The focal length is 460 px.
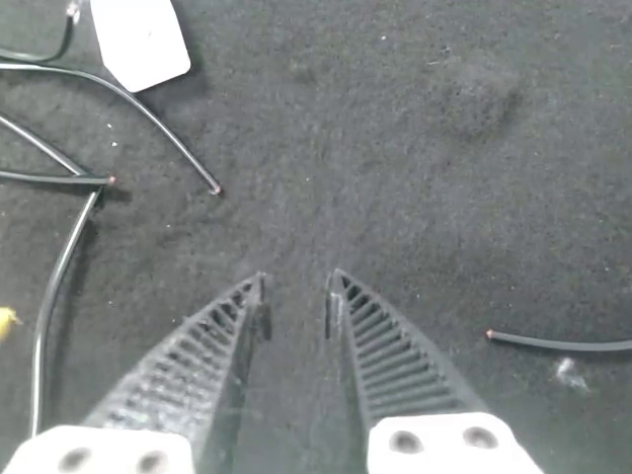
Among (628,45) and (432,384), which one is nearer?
(432,384)

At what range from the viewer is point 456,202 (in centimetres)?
17.4

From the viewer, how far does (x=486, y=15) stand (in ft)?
0.619

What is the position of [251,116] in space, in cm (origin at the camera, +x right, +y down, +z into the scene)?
(-2.7, -5.0, 19.0)

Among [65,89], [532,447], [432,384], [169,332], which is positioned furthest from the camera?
[65,89]

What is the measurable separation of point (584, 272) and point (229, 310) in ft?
0.414

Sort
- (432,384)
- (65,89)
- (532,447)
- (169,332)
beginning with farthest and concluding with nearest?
(65,89), (169,332), (532,447), (432,384)

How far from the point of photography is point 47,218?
0.190 meters

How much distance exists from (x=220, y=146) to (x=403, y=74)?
80 millimetres

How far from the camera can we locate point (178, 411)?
8.5 cm

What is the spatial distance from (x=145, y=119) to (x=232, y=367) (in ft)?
0.444

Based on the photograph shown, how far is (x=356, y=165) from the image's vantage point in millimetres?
181

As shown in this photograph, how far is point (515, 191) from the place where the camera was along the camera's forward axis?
0.173m

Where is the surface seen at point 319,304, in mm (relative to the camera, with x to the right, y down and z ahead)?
(1, 25, 171)

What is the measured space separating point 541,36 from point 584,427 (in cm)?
14.6

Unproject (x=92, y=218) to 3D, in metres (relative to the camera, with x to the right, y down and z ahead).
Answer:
(-0.091, -0.008, 0.188)

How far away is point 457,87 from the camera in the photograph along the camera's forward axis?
0.601 ft

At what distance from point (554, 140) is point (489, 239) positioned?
0.046m

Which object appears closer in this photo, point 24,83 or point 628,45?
point 628,45

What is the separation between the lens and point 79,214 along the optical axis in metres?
0.189

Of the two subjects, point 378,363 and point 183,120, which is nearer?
point 378,363

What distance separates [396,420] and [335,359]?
0.282ft

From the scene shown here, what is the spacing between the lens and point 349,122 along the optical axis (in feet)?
0.608
